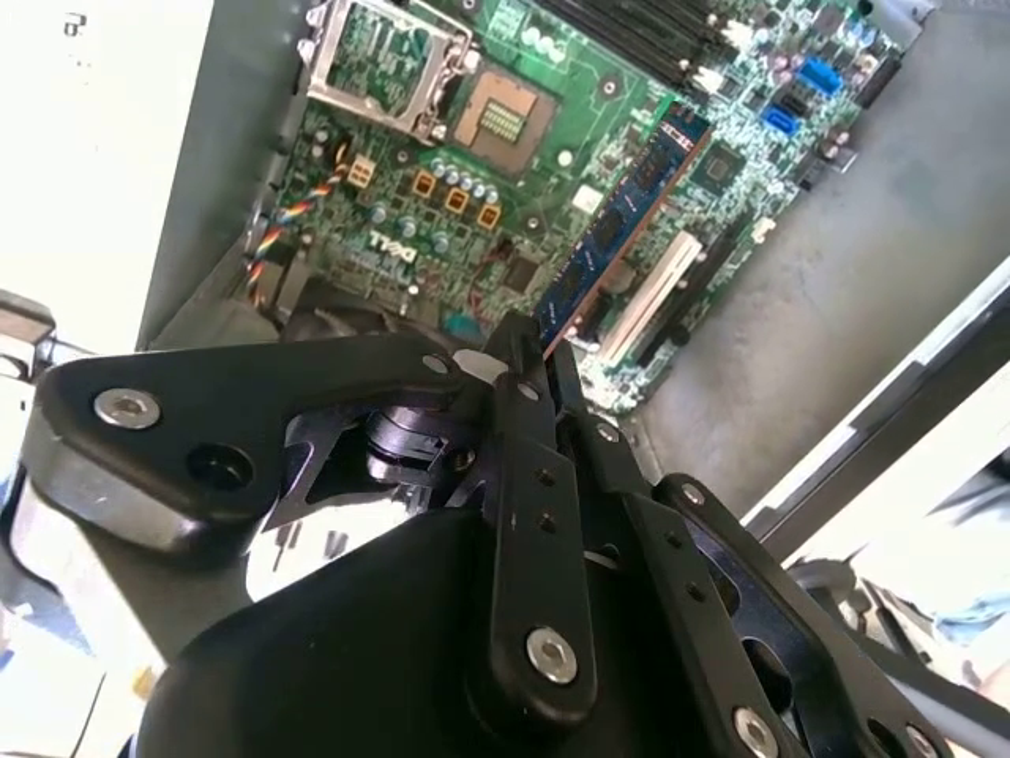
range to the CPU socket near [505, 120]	304 mm
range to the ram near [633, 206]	144 mm
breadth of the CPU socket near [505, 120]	41 mm
